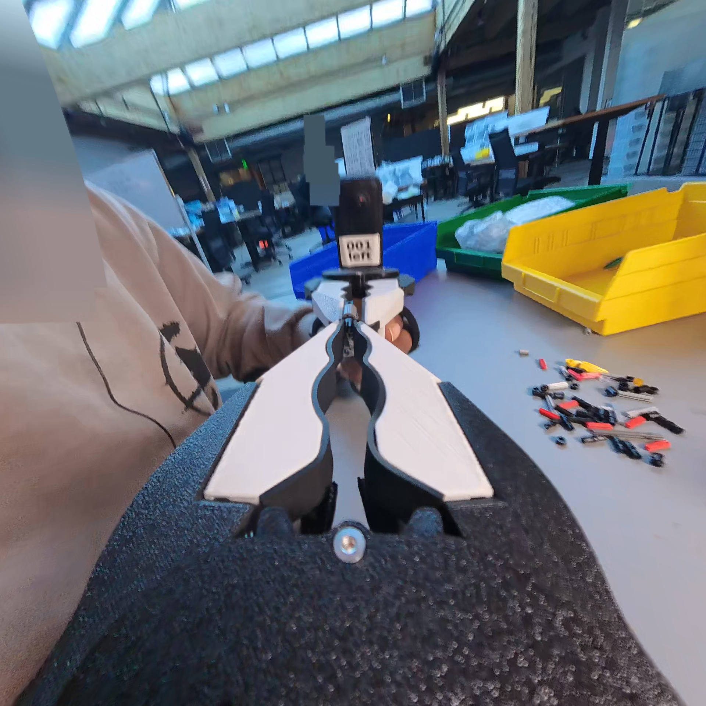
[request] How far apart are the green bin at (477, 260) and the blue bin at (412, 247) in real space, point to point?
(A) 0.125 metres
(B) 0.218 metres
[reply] (A)
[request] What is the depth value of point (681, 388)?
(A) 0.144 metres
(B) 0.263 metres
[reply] (B)
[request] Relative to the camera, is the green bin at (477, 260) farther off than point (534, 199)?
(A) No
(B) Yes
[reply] (A)
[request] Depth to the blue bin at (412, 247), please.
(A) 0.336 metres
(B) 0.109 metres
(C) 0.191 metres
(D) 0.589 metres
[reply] (D)
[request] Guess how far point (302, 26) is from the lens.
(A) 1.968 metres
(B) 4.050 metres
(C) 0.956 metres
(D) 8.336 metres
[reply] (B)
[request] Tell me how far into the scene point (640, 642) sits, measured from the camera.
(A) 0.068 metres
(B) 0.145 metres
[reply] (B)
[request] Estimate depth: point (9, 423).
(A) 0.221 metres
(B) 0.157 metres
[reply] (B)
